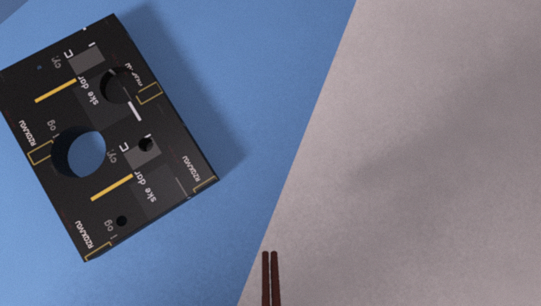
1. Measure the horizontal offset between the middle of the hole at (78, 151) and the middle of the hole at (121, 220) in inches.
approximately 1.9 in
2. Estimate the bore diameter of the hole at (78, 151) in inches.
approximately 1.2 in
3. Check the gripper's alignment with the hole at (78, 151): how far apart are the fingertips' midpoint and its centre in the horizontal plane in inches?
approximately 4.9 in
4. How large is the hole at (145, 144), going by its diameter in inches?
approximately 0.3 in
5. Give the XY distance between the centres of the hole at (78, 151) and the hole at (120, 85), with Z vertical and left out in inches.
approximately 1.8 in
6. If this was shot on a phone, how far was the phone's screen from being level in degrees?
approximately 9°
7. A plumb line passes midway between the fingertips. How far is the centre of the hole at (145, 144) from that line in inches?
approximately 3.7 in
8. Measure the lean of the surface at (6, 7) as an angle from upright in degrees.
approximately 0°
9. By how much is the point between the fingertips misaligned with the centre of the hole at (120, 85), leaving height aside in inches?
approximately 5.2 in
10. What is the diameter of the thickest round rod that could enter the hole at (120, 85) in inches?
approximately 0.9 in
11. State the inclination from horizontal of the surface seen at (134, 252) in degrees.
approximately 0°
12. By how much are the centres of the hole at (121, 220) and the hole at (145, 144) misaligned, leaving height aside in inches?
approximately 1.8 in
